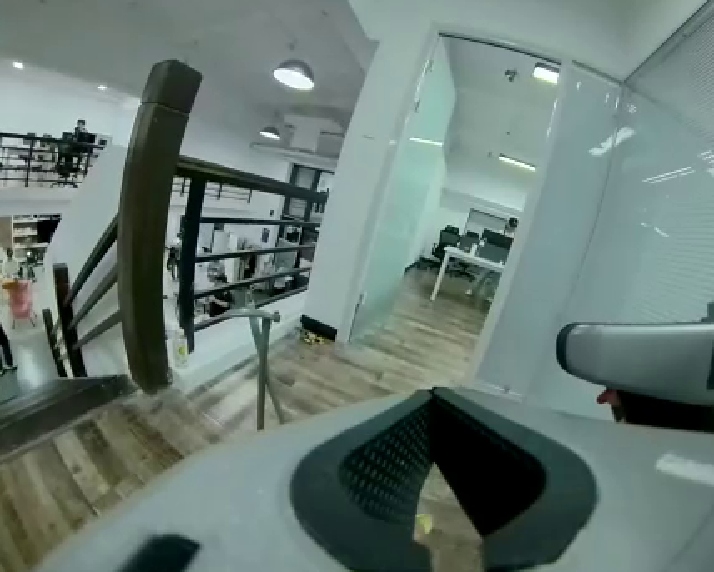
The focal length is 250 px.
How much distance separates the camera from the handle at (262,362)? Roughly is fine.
0.6m
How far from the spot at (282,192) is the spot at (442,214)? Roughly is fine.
4.2m
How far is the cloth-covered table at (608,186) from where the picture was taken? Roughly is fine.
cloth-covered table not visible
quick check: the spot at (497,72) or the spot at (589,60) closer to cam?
the spot at (589,60)
